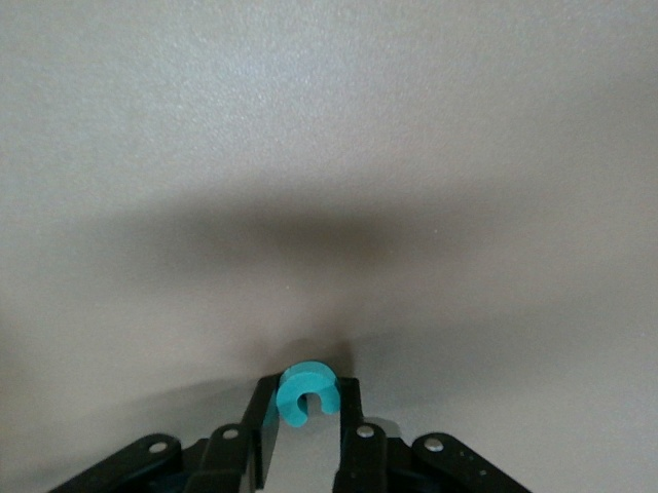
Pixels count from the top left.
Estimate the real-world distance between point column 40, row 81 and point column 183, row 108. I need it in inches.
It's about 1.7 in.

Depth to point column 183, row 108, please. I need it in inches.
The camera is 5.2 in from point column 183, row 108.

What's the depth to point column 182, row 468? I need it in inches.
Its depth is about 4.3 in.

camera to point column 40, row 81 distance pls
I need it in inches.
Estimated at 4.9 in.

is the camera less than 3 in away from point column 95, row 148
(Y/N)
N

